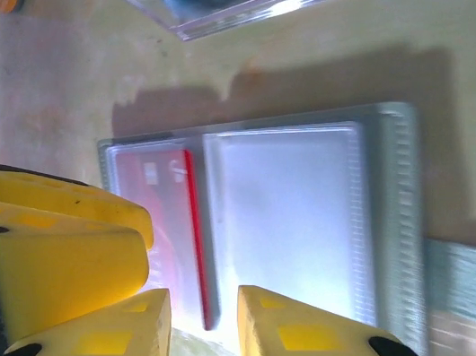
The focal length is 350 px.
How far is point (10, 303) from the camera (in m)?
0.069
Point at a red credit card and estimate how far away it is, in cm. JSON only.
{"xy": [155, 178], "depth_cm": 16.9}
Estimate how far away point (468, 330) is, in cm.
9.9
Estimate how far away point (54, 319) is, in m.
0.075
